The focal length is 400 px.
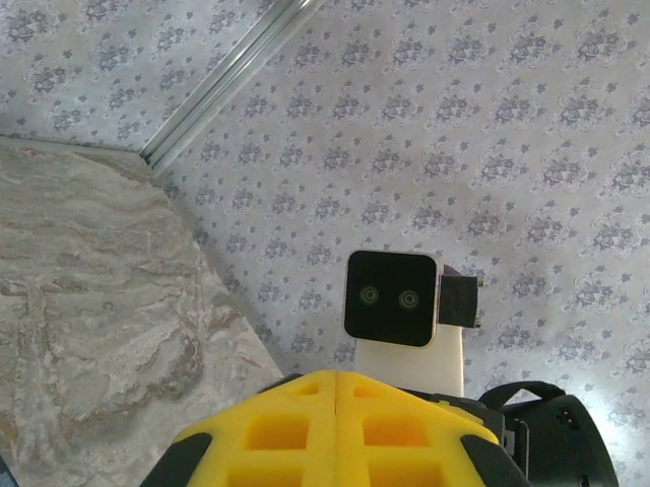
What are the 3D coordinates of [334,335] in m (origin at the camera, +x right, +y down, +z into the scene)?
(0.009, 0.167, 0.733)

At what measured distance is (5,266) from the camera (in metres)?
0.444

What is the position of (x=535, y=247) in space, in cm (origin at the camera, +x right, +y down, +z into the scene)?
(31.1, 0.4, 59.9)

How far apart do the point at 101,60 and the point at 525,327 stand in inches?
29.20

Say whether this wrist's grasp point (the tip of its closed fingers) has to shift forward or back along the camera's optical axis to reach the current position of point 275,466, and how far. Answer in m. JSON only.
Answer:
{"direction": "back", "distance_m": 0.035}

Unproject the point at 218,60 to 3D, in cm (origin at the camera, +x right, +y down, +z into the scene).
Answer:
(-19.9, -32.9, 70.8)

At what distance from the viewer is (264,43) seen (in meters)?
0.694

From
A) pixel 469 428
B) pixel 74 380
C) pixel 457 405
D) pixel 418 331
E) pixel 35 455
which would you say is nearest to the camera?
pixel 469 428

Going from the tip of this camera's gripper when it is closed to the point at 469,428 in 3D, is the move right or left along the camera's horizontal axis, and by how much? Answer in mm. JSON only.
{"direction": "right", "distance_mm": 22}

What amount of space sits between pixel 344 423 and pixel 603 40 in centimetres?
67.8

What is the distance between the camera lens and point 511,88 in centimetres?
58.7

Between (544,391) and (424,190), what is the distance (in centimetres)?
45.0

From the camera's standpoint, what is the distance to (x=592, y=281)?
1.896 feet

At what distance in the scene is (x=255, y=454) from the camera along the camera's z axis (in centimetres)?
5.9

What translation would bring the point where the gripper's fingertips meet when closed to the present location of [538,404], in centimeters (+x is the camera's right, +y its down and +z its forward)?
(11.7, 5.6, 13.2)

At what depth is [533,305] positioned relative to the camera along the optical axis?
1.999 feet

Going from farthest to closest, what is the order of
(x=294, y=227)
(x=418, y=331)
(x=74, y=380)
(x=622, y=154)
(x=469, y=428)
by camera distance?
(x=294, y=227), (x=622, y=154), (x=74, y=380), (x=418, y=331), (x=469, y=428)

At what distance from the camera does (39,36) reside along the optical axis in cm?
47.8

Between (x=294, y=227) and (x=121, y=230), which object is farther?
(x=294, y=227)

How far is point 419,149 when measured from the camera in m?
0.643

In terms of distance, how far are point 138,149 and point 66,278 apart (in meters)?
0.379

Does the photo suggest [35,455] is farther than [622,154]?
No

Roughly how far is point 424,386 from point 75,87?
0.640 meters

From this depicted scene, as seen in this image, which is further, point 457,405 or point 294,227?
point 294,227

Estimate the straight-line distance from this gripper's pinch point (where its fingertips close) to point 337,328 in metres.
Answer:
0.647

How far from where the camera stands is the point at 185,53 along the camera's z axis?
64.4 centimetres

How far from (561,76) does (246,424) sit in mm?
661
